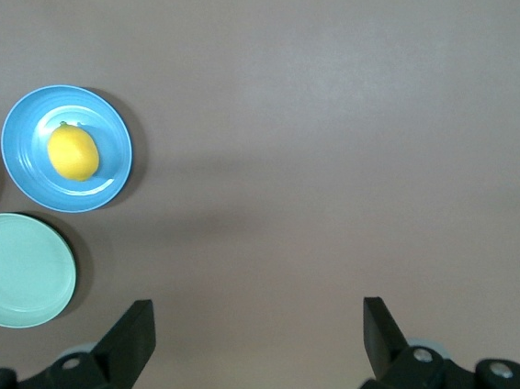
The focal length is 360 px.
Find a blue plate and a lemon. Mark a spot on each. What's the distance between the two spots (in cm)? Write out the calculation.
Blue plate: pixel (39, 113), depth ≈ 54.1 cm
Lemon: pixel (72, 149), depth ≈ 49.9 cm
Offset across the image ≈ 9.6 cm
Depth offset = 54.1 - 49.9 = 4.2 cm
Straight-line distance = √(offset across the image² + depth offset²) = √(9.6² + 4.2²) = 10.5 cm
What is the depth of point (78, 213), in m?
0.584
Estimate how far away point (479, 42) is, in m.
0.548
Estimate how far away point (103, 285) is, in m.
0.606
